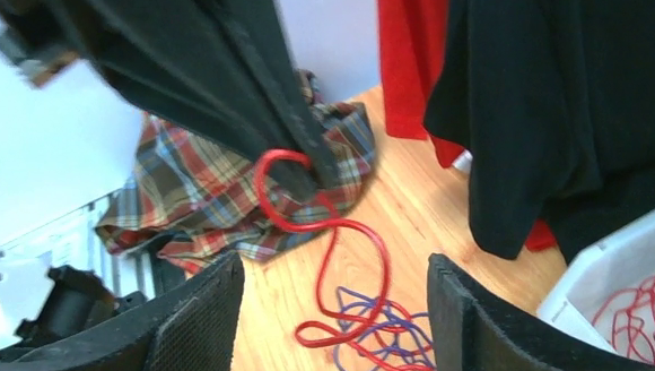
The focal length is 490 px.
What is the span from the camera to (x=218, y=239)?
0.56 meters

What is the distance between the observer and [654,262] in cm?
38.4

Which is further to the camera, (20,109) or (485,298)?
(20,109)

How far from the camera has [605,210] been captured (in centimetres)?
40.9

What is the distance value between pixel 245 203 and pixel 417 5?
11.06 inches

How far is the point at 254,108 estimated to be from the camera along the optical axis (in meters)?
0.14

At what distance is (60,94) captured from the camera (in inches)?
24.15

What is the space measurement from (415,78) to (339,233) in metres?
0.21

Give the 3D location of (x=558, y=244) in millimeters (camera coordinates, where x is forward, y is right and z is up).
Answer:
(422, 208, -53)

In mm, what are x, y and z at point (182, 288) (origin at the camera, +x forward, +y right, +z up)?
(112, -33, -24)

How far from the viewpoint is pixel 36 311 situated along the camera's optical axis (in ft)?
1.22

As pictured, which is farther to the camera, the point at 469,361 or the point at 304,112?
the point at 304,112

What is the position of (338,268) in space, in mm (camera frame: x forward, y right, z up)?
(504, 12, -87)

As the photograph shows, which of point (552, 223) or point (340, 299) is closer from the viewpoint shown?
point (552, 223)

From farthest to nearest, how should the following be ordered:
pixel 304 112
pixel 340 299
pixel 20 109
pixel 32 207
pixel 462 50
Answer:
pixel 32 207 > pixel 20 109 > pixel 340 299 > pixel 462 50 > pixel 304 112

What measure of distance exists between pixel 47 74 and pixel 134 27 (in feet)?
0.20

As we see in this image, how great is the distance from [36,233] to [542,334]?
760 mm

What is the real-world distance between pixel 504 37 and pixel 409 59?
0.420 ft

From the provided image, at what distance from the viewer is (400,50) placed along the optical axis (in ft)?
1.23

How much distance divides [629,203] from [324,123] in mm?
338

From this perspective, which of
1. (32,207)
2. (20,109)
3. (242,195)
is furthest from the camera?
(32,207)

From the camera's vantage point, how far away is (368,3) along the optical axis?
0.67 m

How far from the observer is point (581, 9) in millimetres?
261
